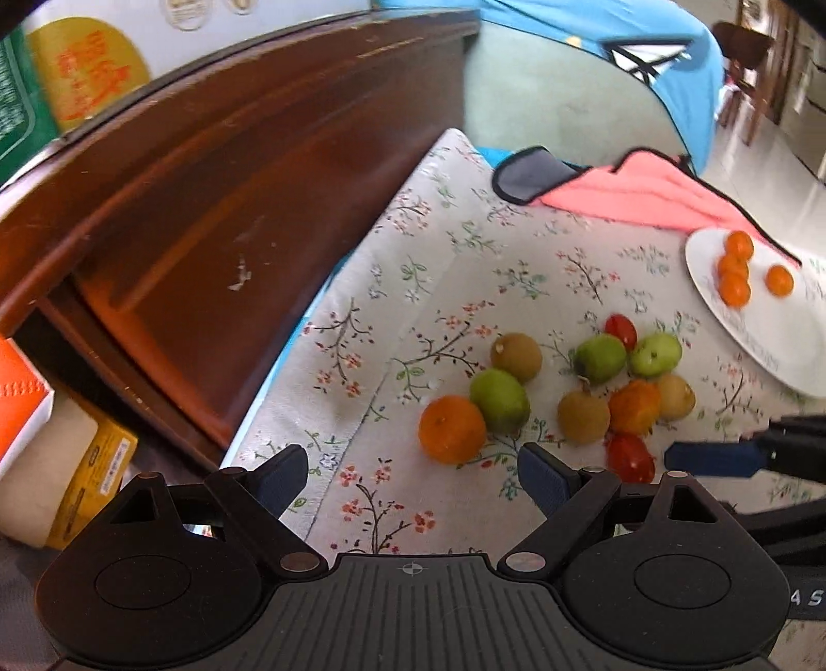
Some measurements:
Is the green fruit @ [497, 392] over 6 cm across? no
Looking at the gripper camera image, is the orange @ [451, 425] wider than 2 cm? yes
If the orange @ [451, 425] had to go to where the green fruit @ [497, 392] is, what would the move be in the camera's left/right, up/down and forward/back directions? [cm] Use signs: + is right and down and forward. [2.4, -1.4, 1.1]
